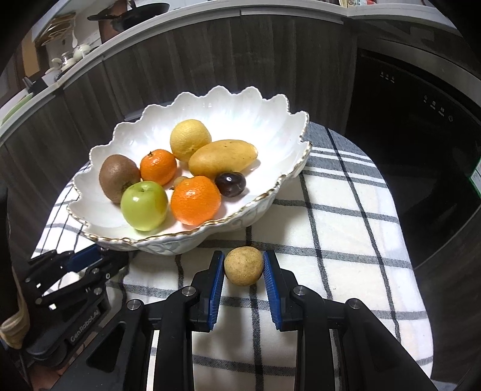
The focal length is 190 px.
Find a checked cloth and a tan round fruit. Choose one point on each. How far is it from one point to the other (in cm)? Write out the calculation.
Checked cloth: at (345, 240), depth ≈ 15.3 cm
Tan round fruit: at (243, 266), depth ≈ 10.2 cm
Offset across the image ≈ 9.6 cm
Depth offset = 15.3 − 10.2 = 5.1 cm
Straight-line distance = √(offset across the image² + depth offset²) = √(9.6² + 5.1²) = 10.9 cm
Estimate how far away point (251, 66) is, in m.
0.52
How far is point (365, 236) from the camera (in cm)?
15.2
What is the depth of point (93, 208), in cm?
15.6
